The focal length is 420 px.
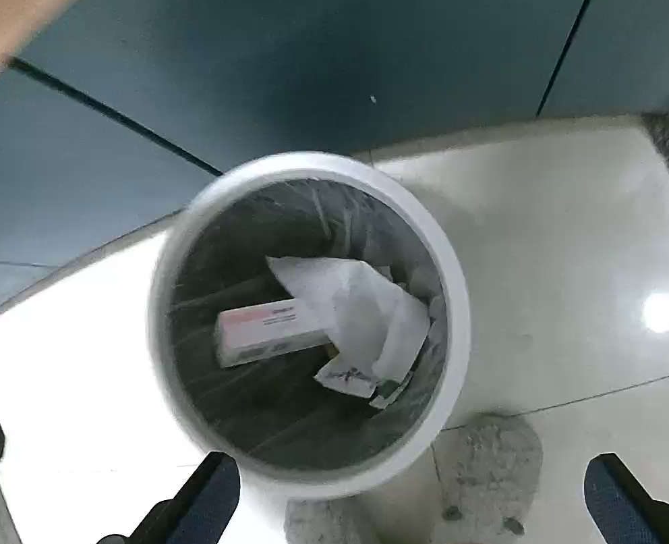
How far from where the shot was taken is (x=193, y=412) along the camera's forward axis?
11.87 inches

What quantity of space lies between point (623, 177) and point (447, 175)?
0.230 m

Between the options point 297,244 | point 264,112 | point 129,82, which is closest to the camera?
point 129,82

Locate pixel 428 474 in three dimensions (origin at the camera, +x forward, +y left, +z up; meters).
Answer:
(0.455, -0.110, -0.246)

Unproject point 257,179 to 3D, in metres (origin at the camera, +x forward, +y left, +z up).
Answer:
(0.287, 0.056, 0.066)

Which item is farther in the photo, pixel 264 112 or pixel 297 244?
pixel 297 244

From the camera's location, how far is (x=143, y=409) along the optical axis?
566 millimetres

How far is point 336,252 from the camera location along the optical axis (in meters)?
0.394

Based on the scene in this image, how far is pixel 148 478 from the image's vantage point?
55.9 cm

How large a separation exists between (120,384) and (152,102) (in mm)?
480

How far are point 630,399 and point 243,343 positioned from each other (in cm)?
45.1

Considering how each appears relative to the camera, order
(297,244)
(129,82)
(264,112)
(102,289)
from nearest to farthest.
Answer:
1. (129,82)
2. (264,112)
3. (297,244)
4. (102,289)

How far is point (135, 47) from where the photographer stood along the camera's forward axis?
194 millimetres

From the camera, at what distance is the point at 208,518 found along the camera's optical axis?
0.283 feet

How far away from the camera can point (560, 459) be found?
414 mm

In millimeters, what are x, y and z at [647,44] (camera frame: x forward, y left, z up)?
(231, -237, 204)

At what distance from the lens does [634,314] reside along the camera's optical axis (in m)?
0.408

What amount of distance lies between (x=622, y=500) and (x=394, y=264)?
0.269 meters

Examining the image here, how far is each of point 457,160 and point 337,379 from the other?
0.295 meters

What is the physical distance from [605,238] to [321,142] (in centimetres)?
34.9

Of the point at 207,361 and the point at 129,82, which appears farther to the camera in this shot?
the point at 207,361

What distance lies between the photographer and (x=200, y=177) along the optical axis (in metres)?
0.428

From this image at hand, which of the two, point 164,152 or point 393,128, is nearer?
point 164,152
